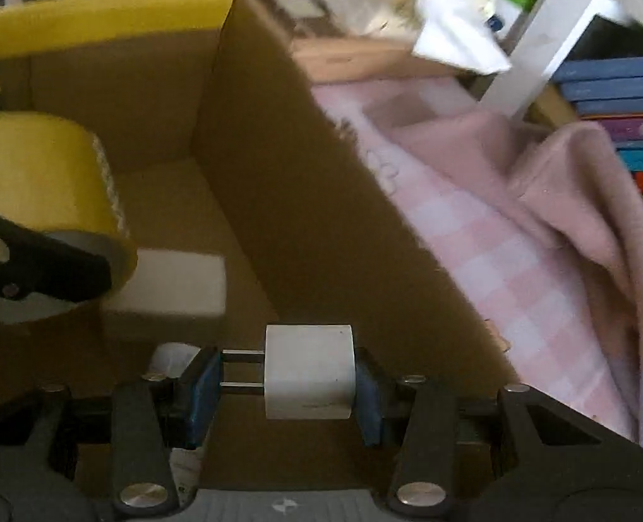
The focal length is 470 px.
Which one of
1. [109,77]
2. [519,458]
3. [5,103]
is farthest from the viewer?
[109,77]

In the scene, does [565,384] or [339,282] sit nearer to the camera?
[339,282]

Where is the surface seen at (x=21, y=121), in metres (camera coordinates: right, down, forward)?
(-0.088, -0.041, 0.114)

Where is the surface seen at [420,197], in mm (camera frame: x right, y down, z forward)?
(71, -45, 330)

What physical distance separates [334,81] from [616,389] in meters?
0.33

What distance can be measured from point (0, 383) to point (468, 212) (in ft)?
1.04

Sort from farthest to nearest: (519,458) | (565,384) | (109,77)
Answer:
(565,384) > (109,77) > (519,458)

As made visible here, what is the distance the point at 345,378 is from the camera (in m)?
0.13

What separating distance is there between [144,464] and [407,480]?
0.04 meters

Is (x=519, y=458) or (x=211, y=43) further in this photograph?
(x=211, y=43)

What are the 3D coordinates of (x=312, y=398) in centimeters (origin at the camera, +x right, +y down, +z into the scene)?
(-0.2, 3.9, 12.9)

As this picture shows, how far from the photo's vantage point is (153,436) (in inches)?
2.87

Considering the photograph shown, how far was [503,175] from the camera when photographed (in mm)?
322

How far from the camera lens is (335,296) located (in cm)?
18.4

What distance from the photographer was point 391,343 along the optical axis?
0.531 feet

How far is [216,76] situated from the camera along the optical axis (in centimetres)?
21.8

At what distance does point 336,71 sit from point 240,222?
18.1 cm

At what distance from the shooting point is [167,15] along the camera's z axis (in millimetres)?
180

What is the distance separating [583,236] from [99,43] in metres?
0.33

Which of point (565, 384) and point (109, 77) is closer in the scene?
point (109, 77)

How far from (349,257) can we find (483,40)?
0.733 ft

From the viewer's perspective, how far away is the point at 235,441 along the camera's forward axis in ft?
0.66

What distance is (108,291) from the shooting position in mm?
145
